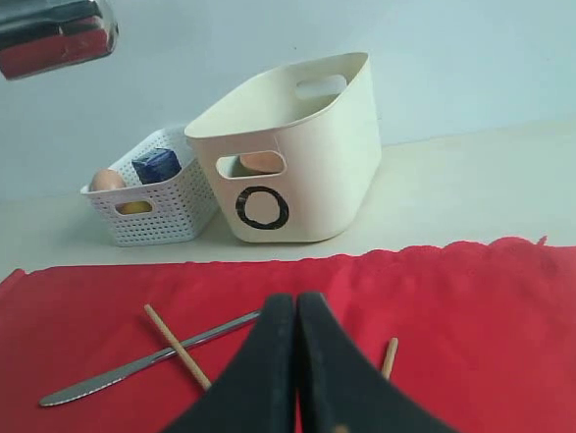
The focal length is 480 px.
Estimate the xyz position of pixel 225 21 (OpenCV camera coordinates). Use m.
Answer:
(-0.090, -0.281, 0.686)

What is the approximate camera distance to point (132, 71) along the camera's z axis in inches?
29.88

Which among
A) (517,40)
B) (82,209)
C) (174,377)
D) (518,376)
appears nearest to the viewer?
(518,376)

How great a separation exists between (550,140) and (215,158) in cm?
41.8

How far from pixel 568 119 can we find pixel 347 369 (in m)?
0.687

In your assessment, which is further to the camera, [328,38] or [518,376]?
[328,38]

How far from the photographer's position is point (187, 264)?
22.50 inches

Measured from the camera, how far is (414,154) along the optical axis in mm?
673

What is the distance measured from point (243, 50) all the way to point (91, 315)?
0.419m

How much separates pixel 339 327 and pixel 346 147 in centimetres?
43.7

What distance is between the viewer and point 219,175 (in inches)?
20.90

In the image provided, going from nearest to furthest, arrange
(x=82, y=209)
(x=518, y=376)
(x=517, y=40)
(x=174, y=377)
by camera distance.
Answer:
(x=518, y=376)
(x=174, y=377)
(x=517, y=40)
(x=82, y=209)

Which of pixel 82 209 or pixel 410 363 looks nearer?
pixel 410 363

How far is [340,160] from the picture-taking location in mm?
509

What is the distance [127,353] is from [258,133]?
0.792 feet

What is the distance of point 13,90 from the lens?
829 millimetres

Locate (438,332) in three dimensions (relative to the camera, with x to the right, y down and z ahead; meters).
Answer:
(0.116, 0.089, 0.380)

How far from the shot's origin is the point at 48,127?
85.6cm

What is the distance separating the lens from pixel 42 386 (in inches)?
17.70

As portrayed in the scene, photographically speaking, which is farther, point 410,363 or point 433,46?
point 433,46

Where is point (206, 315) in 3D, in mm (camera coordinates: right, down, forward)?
(-79, 96, 477)

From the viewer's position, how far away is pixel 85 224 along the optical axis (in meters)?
0.784

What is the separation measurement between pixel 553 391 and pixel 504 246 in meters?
0.157
